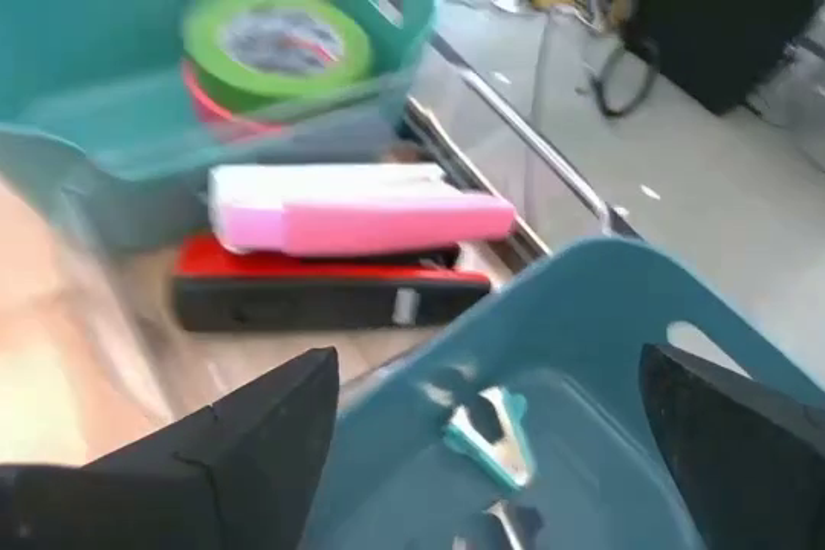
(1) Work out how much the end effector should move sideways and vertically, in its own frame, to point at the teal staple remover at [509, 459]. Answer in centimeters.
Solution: right: 2.4 centimeters, down: 13.9 centimeters
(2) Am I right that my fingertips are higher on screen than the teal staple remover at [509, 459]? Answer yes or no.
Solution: yes
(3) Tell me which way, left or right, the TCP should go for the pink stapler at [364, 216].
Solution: left
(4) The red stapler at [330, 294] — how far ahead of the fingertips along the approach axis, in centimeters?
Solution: 16.7 centimeters
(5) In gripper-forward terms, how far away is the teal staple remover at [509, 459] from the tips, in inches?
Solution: 5.2 inches
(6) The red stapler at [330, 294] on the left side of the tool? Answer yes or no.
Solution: yes
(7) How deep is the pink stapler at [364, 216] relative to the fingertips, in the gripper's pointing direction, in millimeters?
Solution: 170 millimeters
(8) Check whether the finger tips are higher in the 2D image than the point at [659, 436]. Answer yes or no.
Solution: yes
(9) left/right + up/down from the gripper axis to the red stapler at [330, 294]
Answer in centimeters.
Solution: left: 7.8 centimeters, down: 5.2 centimeters
